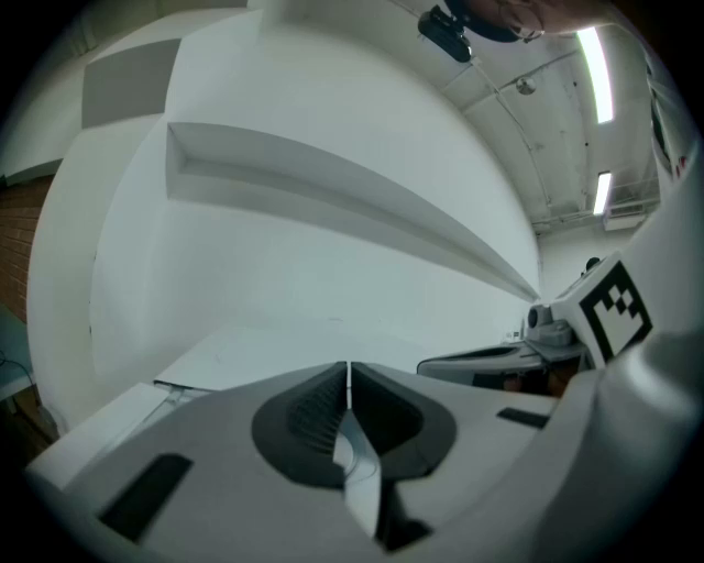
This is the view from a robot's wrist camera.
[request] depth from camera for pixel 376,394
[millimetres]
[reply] 78 millimetres
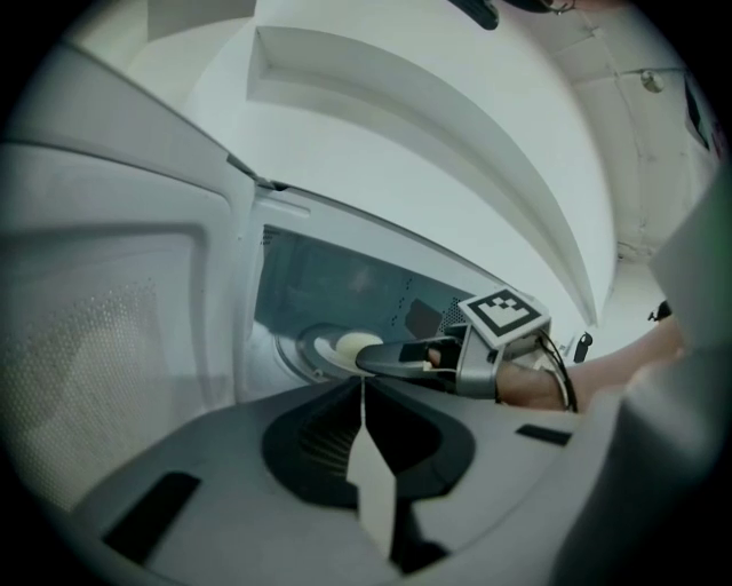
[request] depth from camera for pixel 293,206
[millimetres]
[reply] 118 millimetres
